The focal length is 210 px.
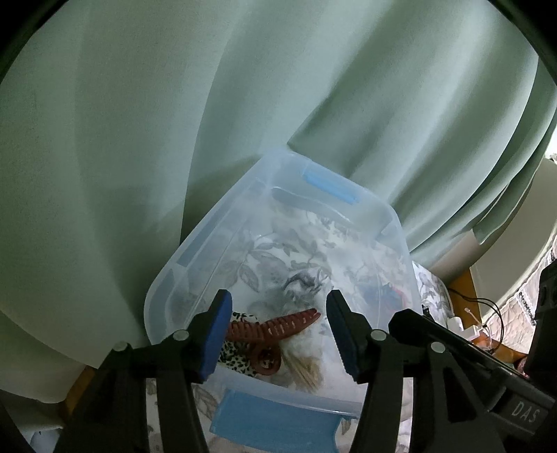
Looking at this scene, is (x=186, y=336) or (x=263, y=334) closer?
(x=186, y=336)

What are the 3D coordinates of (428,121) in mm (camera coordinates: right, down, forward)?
(274, -217, 278)

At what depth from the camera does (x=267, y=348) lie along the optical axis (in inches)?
8.69

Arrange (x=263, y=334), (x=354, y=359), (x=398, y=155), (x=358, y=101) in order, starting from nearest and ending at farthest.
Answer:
(x=354, y=359), (x=263, y=334), (x=358, y=101), (x=398, y=155)

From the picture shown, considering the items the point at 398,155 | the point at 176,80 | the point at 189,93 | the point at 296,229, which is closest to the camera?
the point at 176,80

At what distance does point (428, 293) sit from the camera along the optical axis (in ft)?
1.50

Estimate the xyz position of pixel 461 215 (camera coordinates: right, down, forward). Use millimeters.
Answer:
(429, -57, 365)

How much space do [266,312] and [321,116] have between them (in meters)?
0.35

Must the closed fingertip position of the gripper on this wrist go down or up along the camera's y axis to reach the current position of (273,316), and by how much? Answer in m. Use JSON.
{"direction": "down", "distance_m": 0.076}

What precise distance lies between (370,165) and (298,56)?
0.777 feet

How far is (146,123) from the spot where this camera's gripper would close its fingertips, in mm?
178

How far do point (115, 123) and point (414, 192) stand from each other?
20.15 inches

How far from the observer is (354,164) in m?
0.38

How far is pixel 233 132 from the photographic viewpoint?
0.32 m

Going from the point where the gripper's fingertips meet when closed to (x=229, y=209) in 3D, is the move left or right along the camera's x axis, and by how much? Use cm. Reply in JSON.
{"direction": "left", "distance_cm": 4.5}

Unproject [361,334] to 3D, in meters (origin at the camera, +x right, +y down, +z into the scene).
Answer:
(0.034, 0.039, 0.078)

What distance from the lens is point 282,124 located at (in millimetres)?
331

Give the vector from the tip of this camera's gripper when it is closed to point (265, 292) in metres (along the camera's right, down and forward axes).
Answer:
(-0.019, 0.046, 0.188)

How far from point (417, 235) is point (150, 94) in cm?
55.8

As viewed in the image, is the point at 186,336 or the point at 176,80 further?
the point at 176,80

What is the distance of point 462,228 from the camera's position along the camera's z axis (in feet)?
1.28

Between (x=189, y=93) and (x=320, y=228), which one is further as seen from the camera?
(x=320, y=228)

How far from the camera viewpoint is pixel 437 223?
401 mm

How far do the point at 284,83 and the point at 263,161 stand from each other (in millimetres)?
137

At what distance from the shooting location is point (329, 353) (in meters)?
0.28

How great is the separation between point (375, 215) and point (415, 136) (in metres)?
0.19

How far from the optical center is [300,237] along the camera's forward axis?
431 mm
